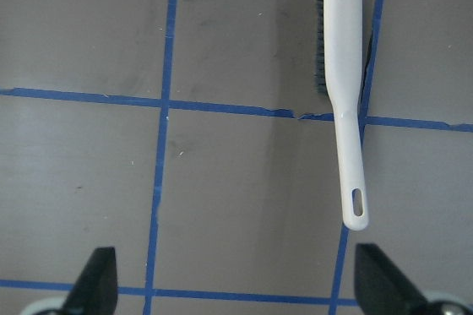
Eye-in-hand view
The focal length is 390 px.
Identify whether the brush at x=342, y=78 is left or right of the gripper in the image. Right.
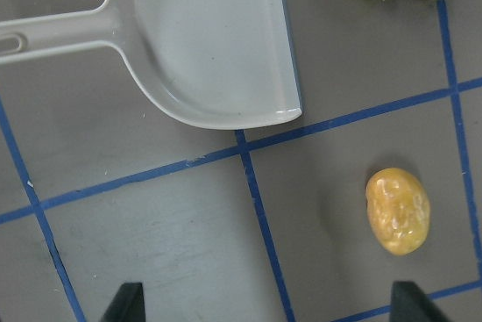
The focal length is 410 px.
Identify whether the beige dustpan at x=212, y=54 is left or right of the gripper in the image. Left.
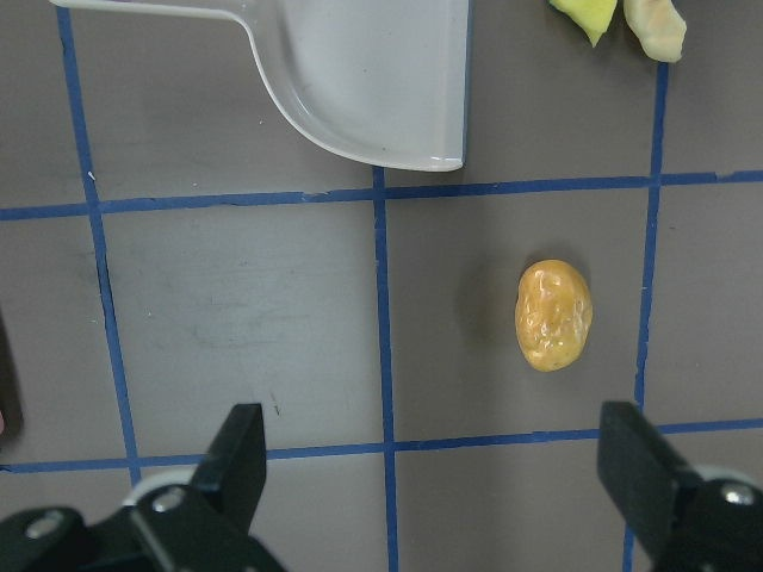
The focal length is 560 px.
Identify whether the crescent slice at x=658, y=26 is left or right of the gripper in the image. Right.
